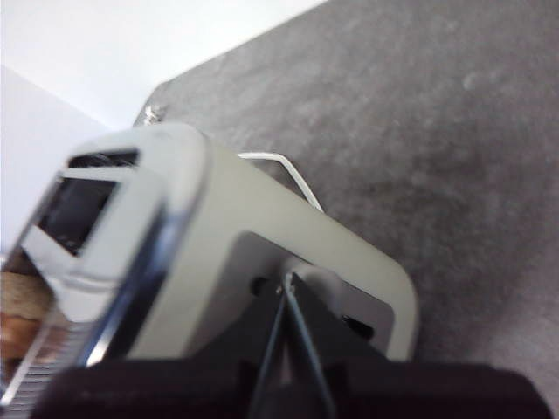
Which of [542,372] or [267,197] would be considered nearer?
[267,197]

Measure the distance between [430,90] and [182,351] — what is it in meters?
0.283

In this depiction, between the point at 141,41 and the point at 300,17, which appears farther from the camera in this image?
the point at 141,41

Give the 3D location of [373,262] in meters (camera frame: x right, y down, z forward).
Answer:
(0.046, 0.029, 0.208)

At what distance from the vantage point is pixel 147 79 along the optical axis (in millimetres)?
1029

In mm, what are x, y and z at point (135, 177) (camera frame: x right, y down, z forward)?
(-59, -12, 154)

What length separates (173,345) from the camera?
135mm

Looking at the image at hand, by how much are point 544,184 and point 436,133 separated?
90mm

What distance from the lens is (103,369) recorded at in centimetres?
5.6

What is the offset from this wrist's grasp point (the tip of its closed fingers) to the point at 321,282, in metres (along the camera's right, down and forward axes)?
(0.013, 0.000, 0.035)

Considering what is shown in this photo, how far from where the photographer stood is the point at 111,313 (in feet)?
0.409

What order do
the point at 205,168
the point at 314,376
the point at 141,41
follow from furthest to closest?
the point at 141,41
the point at 205,168
the point at 314,376

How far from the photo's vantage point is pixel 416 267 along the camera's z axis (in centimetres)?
26.5

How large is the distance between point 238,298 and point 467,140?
0.212 m

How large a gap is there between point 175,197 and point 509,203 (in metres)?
0.203

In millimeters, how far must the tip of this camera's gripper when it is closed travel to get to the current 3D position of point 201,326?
37

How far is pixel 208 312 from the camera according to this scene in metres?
0.141

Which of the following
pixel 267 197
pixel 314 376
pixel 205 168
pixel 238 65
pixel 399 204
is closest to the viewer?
pixel 314 376

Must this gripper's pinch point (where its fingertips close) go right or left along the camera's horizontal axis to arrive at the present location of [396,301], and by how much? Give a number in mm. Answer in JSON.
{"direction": "right", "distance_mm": 59}

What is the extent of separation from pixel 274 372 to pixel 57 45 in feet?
3.815

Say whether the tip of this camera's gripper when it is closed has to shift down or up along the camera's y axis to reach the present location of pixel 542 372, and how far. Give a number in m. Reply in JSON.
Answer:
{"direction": "down", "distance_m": 0.051}

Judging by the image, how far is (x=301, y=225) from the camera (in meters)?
0.173

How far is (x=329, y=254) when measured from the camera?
18.1 centimetres

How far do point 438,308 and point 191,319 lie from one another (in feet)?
0.542

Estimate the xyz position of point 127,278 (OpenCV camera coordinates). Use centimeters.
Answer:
(-5.1, 2.3, 12.7)

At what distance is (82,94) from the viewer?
1.189m

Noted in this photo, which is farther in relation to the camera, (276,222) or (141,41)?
(141,41)
